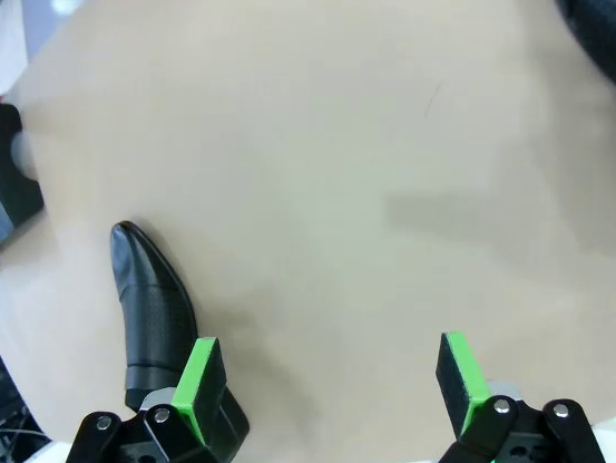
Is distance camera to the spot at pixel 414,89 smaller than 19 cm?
No.

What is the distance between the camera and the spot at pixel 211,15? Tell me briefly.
Along the camera's viewing axis, the spot at pixel 211,15 is 31.8 cm out.

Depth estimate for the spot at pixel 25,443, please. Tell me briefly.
The spot at pixel 25,443 has a depth from the camera of 228.8 cm.

